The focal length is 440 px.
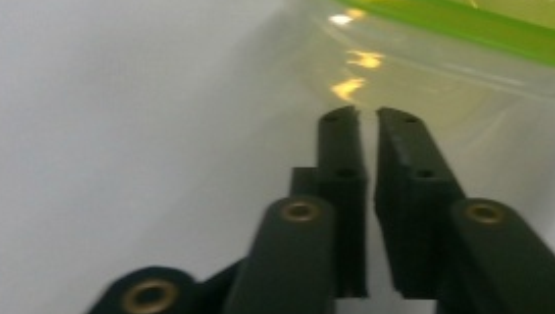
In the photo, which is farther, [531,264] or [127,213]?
[127,213]

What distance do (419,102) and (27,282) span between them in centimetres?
12.0

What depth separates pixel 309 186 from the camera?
91 mm

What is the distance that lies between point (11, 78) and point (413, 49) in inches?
4.89

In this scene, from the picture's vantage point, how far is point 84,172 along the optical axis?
129mm

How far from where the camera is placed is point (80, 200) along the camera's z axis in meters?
0.126

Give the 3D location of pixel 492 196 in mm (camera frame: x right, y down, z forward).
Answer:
(63, 12, 123)

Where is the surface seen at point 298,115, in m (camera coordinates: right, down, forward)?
(0.007, -0.012, 0.132)

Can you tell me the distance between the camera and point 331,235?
2.82 inches

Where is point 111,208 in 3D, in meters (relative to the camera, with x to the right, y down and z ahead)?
(-0.044, 0.014, 0.125)

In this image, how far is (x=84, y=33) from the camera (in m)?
0.148

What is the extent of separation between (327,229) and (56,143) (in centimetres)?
9.2

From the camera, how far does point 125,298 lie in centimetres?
6.4

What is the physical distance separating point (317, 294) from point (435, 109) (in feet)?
0.325

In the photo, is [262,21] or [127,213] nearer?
[127,213]

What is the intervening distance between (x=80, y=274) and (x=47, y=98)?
5.3 cm

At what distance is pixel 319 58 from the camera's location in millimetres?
146

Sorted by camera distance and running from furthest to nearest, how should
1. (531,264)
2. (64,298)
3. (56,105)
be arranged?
1. (56,105)
2. (64,298)
3. (531,264)

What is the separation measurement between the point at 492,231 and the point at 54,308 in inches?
4.04

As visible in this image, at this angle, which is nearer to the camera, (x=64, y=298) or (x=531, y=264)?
(x=531, y=264)

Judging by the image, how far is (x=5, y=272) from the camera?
0.118m

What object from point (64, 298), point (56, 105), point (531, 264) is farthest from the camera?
point (56, 105)

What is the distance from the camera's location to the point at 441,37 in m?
0.139
